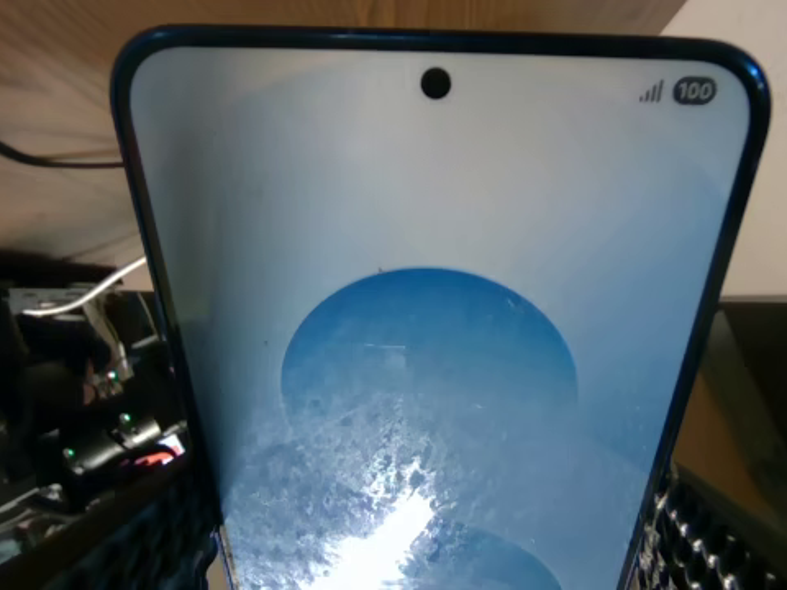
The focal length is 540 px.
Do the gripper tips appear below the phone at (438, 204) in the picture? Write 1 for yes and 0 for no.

1

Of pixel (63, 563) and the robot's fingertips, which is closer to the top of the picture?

the robot's fingertips

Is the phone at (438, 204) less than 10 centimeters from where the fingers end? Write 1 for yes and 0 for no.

1

